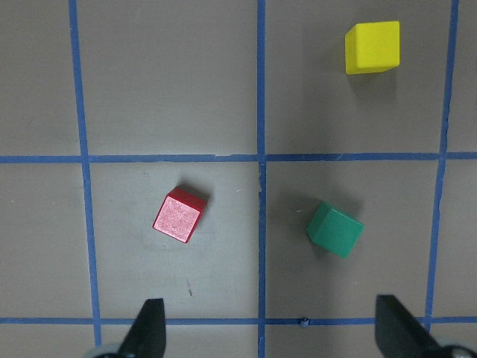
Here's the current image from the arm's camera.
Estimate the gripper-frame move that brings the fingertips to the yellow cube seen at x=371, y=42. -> You'd move 13.5 centimeters to the right, 18.7 centimeters up and 25.8 centimeters forward.
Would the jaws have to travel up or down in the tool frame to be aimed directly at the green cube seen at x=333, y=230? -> For pointing at the green cube seen at x=333, y=230, the required vertical shift in the tool frame is down.
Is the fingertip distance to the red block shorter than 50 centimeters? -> yes
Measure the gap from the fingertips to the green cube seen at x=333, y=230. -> About 28.8 centimeters straight-line.
